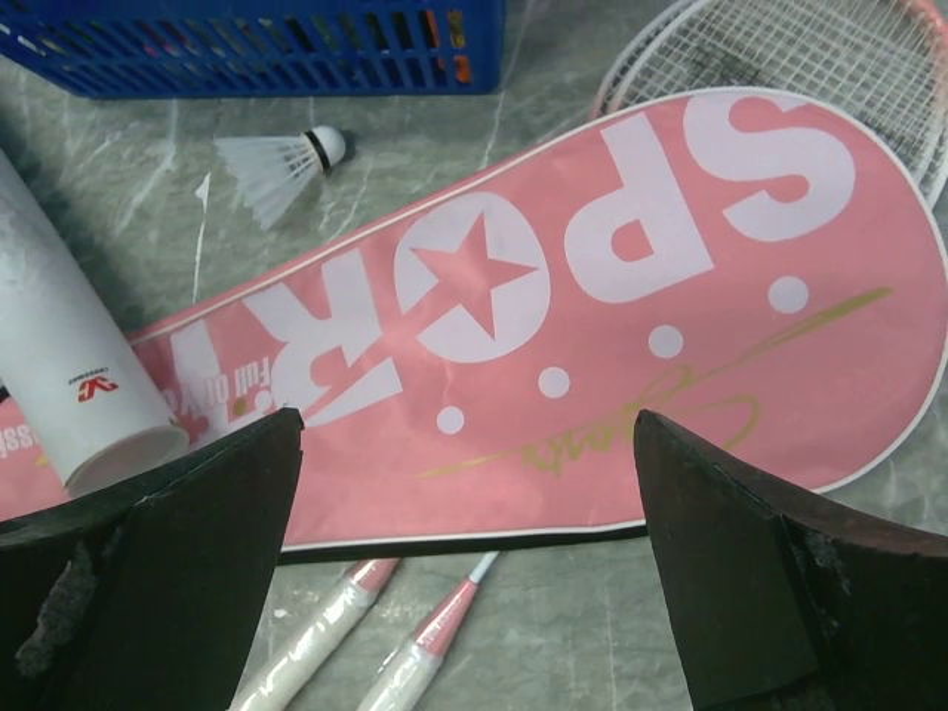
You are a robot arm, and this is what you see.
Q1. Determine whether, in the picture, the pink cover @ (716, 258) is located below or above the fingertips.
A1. above

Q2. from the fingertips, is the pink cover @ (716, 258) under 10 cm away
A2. no

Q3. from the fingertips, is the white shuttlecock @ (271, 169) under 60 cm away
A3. yes

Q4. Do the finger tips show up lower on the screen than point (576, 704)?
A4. no

